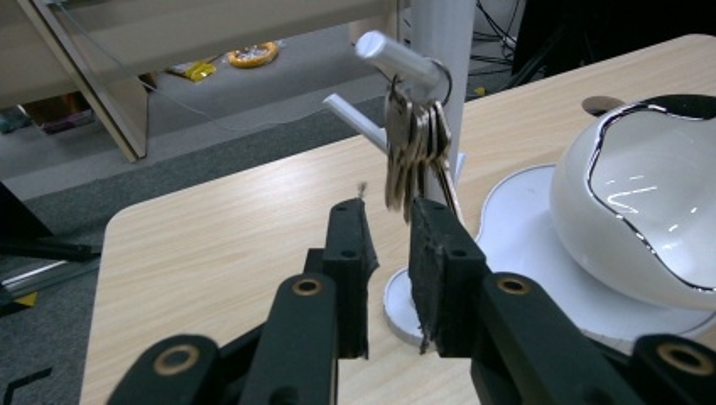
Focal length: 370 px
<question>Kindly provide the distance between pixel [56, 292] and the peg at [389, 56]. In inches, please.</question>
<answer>55.3in</answer>
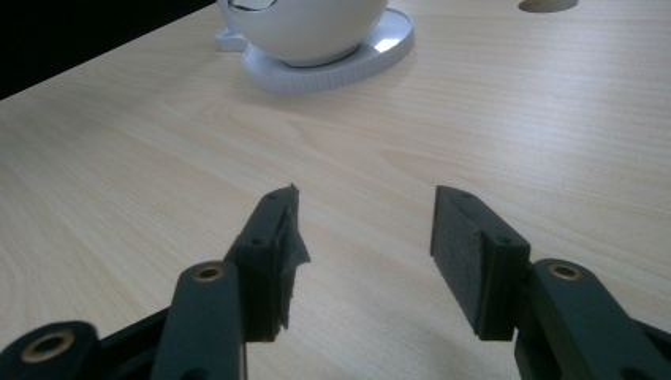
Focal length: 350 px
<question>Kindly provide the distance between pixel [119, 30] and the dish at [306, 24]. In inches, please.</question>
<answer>21.4in</answer>
